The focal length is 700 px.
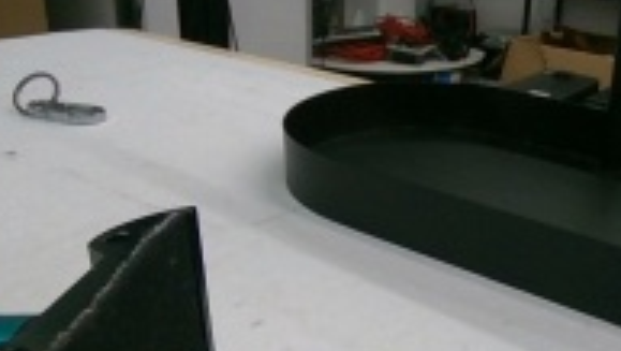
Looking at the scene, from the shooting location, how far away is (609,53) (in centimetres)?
251.3

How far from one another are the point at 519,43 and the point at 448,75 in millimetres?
556

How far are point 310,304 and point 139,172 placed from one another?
0.525 ft

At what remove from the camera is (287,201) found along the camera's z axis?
338 mm

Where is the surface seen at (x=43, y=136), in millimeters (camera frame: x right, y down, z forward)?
(-149, -21, 432)

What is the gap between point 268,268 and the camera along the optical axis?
10.85 inches

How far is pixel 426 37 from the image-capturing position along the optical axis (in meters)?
3.112

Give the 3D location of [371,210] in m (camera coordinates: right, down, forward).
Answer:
(0.027, 0.015, 0.295)

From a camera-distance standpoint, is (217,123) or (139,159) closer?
(139,159)

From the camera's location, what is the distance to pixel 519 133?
40.0cm

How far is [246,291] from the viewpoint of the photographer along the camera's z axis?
261 millimetres

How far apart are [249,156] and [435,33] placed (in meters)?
3.047

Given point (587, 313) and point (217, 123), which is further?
point (217, 123)

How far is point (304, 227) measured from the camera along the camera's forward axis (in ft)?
1.016

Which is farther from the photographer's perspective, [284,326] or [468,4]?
[468,4]

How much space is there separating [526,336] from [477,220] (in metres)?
0.050

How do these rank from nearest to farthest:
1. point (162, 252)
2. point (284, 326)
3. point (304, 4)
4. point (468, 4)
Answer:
point (162, 252), point (284, 326), point (304, 4), point (468, 4)

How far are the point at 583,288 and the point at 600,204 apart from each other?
0.107 metres

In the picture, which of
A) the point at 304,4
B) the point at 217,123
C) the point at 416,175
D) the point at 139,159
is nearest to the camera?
the point at 416,175

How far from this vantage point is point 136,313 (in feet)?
0.256

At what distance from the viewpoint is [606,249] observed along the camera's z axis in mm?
222

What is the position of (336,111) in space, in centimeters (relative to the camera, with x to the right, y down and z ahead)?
(1.6, -3.7, 40.8)

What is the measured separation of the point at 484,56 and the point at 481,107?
9.608 feet
